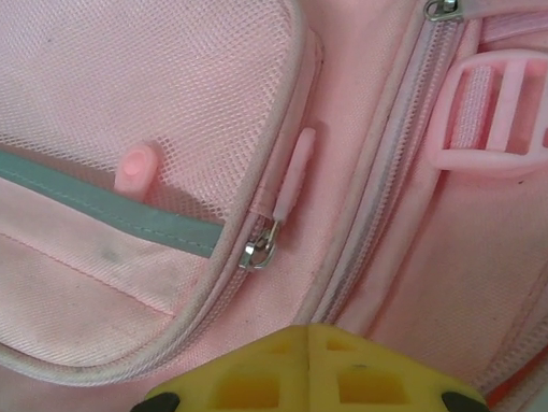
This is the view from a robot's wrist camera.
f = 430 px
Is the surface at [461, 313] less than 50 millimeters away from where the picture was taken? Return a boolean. false
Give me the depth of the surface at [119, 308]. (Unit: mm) 129 millimeters
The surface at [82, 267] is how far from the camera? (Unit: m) 0.14 meters
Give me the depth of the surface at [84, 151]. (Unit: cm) 15 centimeters
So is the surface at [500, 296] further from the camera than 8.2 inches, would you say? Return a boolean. false
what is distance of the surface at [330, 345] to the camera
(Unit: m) 0.08 meters
